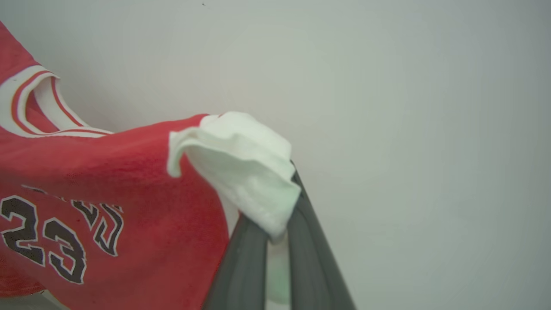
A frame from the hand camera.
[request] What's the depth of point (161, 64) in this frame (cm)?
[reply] about 24.4cm
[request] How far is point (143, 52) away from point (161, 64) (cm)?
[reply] about 2.4cm
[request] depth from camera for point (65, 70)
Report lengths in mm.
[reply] about 259mm
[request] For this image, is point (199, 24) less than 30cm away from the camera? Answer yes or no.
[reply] yes
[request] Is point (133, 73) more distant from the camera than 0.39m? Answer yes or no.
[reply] no
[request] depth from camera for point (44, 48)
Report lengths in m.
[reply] about 0.254m
